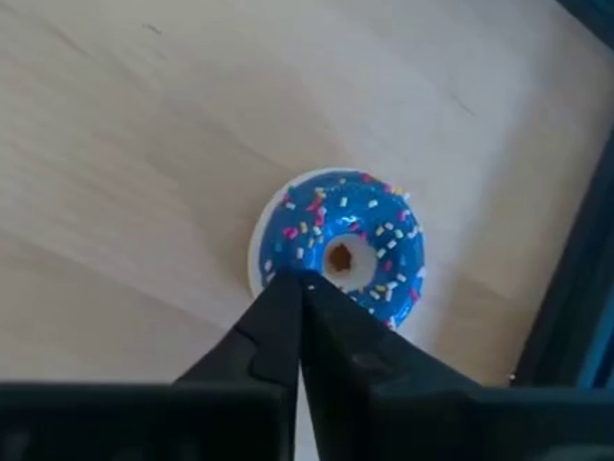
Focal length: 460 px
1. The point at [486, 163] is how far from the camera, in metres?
0.165 m
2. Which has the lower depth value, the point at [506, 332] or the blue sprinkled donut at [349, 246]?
the blue sprinkled donut at [349, 246]
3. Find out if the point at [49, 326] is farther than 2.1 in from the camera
yes
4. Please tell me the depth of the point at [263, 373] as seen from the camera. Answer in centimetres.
6.1 cm
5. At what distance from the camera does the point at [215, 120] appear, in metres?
0.122 m
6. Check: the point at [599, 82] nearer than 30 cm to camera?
yes
